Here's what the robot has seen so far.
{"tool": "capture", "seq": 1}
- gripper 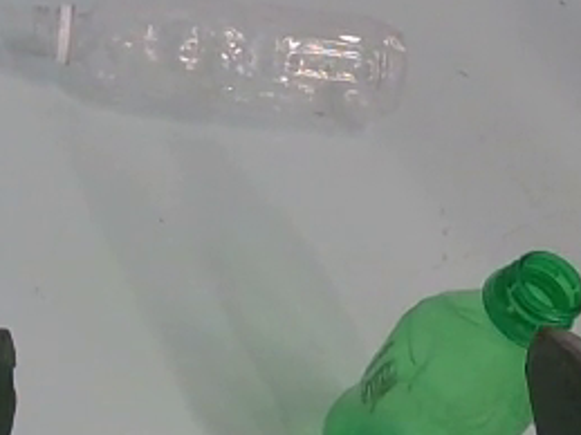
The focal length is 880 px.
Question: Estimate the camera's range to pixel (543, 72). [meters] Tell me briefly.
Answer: 0.650m or so.

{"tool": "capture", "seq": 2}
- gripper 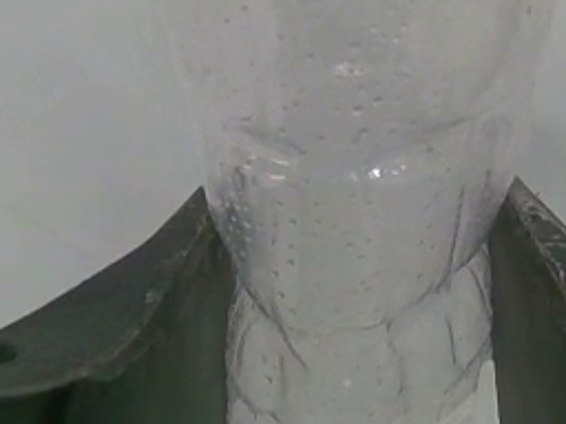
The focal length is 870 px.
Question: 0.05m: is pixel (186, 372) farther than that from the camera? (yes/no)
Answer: Yes.

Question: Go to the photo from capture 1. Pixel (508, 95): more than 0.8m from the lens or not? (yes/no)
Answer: No.

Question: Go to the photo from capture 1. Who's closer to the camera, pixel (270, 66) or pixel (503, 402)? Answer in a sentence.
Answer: I'd say pixel (503, 402).

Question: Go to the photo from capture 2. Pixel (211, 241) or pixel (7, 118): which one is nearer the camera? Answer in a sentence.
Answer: The closer one is pixel (211, 241).

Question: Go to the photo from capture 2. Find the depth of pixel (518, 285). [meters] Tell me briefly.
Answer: Around 0.114m.

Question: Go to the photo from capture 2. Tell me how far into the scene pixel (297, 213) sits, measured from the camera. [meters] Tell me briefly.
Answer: Estimated at 0.095m.

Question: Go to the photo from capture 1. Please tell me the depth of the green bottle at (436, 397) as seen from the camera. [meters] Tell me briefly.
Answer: Close to 0.311m.

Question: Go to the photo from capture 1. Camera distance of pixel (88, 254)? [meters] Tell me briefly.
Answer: 0.426m from the camera.

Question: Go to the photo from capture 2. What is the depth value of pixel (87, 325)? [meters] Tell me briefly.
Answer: About 0.090m from the camera.

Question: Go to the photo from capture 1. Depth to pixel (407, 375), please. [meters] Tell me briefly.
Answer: 0.320m or so.

